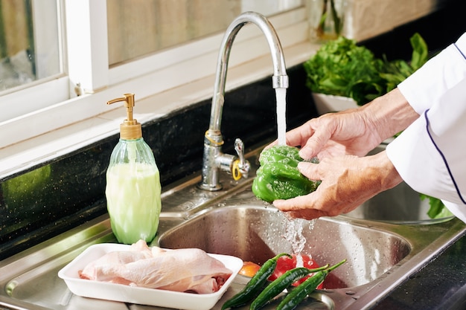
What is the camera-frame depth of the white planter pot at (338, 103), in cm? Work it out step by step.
Edges: (313, 100), (358, 105)
Physical span parallel to the image plane: about 7.7 cm
Span in the image = sqrt((358 - 313)^2 + (105 - 100)^2) = 45 px
Focal length: about 1400 px
Distance from the camera = focal length * physical span / span in the image = 1400 * 7.7 / 45 = 239.6 cm
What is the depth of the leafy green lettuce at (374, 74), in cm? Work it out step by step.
Edges: (304, 64), (429, 58)
Physical span parallel to the image plane: about 21.1 cm
Span in the image = sqrt((429 - 304)^2 + (64 - 58)^2) = 125 px
Distance from the camera = focal length * physical span / span in the image = 1400 * 21.1 / 125 = 236.3 cm
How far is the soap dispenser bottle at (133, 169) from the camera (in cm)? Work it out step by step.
Edges: (132, 93), (132, 243)
Physical span parallel to the image plane: about 19.9 cm
Span in the image = 243 - 93 = 150 px
Distance from the camera = focal length * physical span / span in the image = 1400 * 19.9 / 150 = 185.7 cm
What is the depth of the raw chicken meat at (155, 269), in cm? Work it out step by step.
Edges: (94, 260), (228, 279)
Physical span parallel to the image plane: about 16.4 cm
Span in the image = sqrt((228 - 94)^2 + (279 - 260)^2) = 135 px
Distance from the camera = focal length * physical span / span in the image = 1400 * 16.4 / 135 = 170.1 cm
